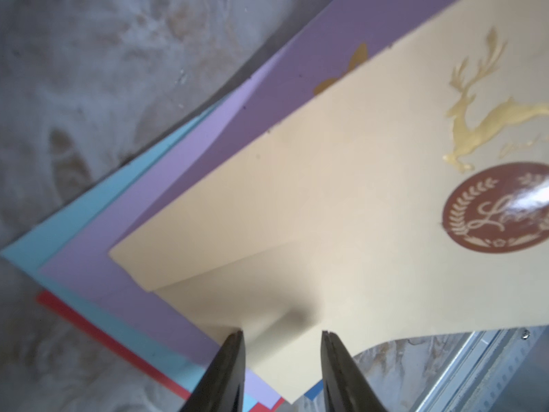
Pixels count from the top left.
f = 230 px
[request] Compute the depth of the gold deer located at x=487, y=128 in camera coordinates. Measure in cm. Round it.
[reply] 7 centimetres.
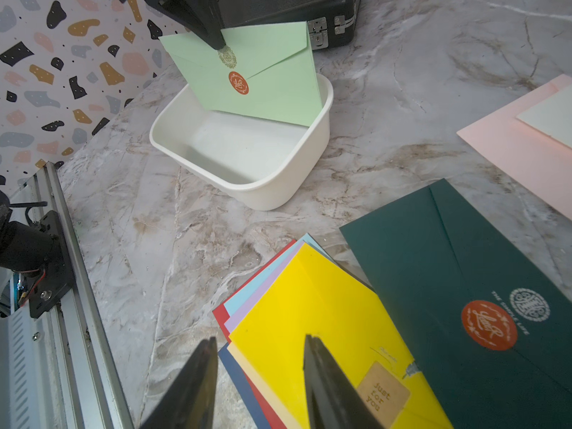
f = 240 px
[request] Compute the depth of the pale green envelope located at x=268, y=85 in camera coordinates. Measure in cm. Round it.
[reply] 26 centimetres.
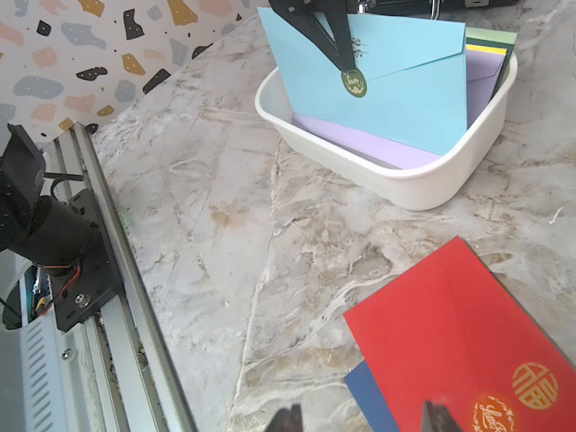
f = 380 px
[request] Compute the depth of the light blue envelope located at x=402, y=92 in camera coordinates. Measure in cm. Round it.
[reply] 30 centimetres.
